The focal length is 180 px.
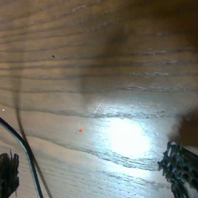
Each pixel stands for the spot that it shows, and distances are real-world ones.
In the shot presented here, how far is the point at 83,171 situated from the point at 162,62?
10.7 centimetres

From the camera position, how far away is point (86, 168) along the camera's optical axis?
0.147 metres

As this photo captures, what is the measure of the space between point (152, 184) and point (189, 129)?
0.163 ft

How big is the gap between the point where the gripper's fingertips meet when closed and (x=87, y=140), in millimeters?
42

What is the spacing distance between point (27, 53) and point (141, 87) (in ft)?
0.284

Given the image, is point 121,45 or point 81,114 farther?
point 81,114

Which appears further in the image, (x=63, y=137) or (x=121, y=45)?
(x=63, y=137)

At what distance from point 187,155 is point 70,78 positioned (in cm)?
8.2

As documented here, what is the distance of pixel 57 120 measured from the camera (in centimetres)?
14.2

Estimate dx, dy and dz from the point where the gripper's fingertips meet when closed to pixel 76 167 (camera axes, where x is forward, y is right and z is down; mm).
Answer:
(57, -12, 24)

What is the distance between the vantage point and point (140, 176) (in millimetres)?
128

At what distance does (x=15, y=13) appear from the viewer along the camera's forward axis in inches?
4.84

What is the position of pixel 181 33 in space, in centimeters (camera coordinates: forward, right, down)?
(9.0, 4.0, -3.2)

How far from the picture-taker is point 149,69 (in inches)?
3.99

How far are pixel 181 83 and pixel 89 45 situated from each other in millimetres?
57

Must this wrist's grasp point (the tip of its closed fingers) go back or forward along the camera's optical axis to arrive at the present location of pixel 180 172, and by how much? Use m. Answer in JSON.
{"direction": "back", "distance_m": 0.019}

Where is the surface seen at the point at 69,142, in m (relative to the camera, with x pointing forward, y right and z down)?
(0.145, -0.024, 0.036)

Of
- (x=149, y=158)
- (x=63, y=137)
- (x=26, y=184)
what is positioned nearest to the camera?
(x=149, y=158)

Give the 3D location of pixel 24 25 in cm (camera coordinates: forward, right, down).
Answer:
(12.3, -5.3, -5.3)

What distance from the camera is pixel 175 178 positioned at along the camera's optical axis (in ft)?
0.259

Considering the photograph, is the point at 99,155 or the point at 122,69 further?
the point at 99,155

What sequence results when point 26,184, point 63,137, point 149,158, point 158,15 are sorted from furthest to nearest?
1. point 26,184
2. point 63,137
3. point 149,158
4. point 158,15

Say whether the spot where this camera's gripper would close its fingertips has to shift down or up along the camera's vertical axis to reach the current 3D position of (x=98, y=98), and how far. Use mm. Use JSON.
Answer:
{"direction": "up", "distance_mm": 35}

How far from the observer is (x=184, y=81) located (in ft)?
0.318

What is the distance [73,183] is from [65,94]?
0.280 feet

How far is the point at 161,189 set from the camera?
124mm

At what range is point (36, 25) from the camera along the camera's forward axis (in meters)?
0.120
